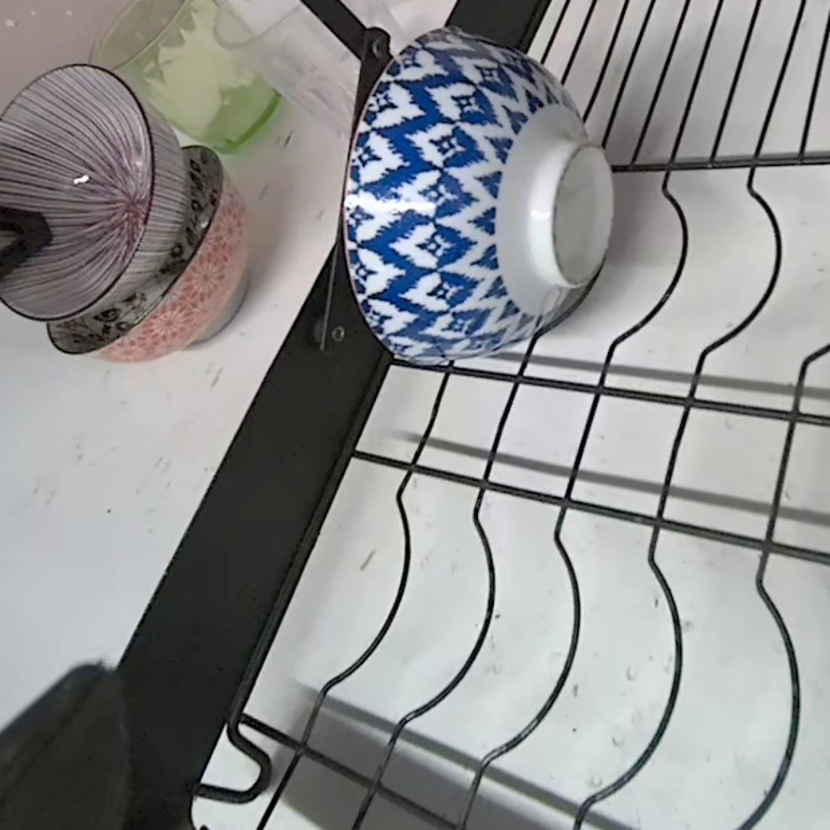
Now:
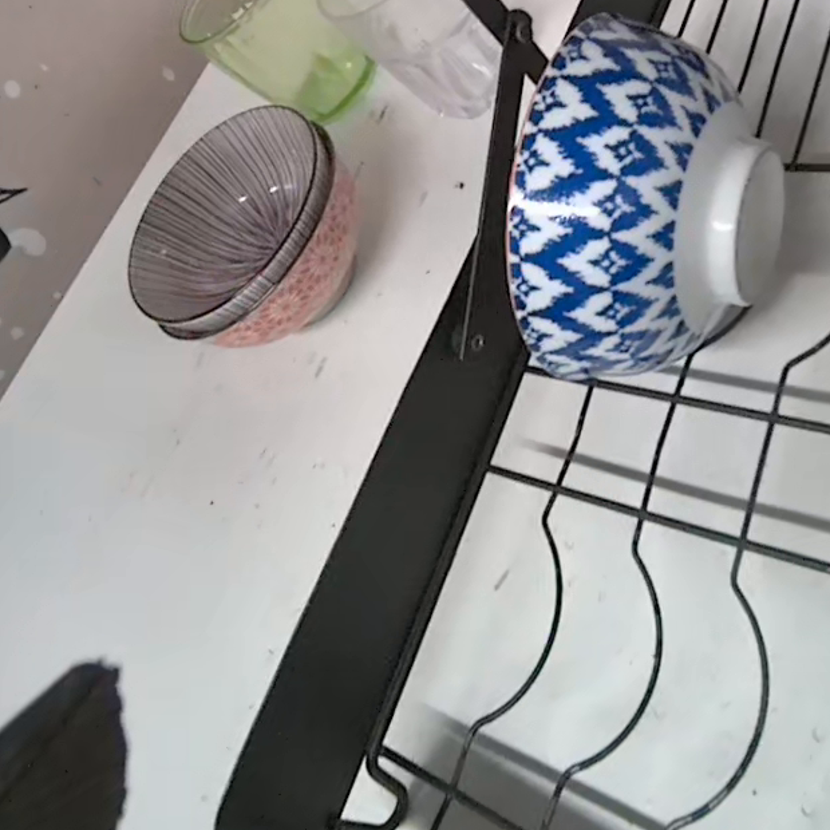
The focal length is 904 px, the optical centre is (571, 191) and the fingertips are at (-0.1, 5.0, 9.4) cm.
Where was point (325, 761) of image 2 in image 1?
[187, 730]
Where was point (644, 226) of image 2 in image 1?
[466, 212]
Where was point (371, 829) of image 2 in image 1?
[235, 795]
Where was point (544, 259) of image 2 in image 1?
[378, 244]
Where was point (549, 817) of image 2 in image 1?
[384, 763]
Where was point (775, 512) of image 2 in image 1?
[594, 475]
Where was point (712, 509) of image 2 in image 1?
[542, 476]
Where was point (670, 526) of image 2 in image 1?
[506, 493]
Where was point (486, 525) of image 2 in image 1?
[351, 508]
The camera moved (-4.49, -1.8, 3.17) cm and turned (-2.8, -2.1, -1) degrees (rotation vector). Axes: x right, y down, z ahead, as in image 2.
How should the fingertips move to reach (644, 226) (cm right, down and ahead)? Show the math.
In image 1: (466, 212)
Lens distortion: small
Corrected for the turn = (466, 212) rotated by (2.8, 2.1, 1) degrees = (499, 166)
Disparity in x = 499 - 644 = -145 px
Pixels from centre = 499 - 571 = -72 px
Depth = (focal length × move right - pixels from centre × move ahead) / disparity = (904 × (-4.49) - (-72) × 3.17) / (-145) = (-4058.96 - (-228.24)) / (-145) = -3830.72 / (-145) = 26.4 cm
Right of the camera = (x - centre x) × depth / focal length = (644 - 571) × 26.4 / 904 = 2.1 cm
Down from the camera = (y - centre y) × depth / focal length = (226 - 191) × 26.4 / 904 = 1.0 cm
Offset = (right, down, depth) - fingertips = (2.1, 1.0, 26.4) - (-0.1, 5.0, 9.4) = (2.2, -4.0, 17.0) cm
If I closed now, would that point be between the fingertips? no
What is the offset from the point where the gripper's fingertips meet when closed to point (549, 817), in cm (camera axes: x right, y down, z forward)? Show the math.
In image 1: (384, 763)
Lens distortion: small
Corrected for the turn = (384, 763) rotated by (2.8, 2.1, 1) degrees = (414, 696)
Disparity in x = 414 - 549 = -135 px
Pixels from centre = 414 - 571 = -157 px
Depth = (focal length × move right - pixels from centre × move ahead) / disparity = (904 × (-4.49) - (-157) × 3.17) / (-135) = (-4058.96 - (-497.69)) / (-135) = -3561.27 / (-135) = 26.4 cm
Right of the camera ≈ -0.7 cm
Down from the camera ≈ 17.2 cm
Offset = (right, down, depth) - fingertips = (-0.7, 17.2, 26.4) - (-0.1, 5.0, 9.4) = (-0.6, 12.2, 17.0) cm
If I closed now, would that point be between the fingertips? no
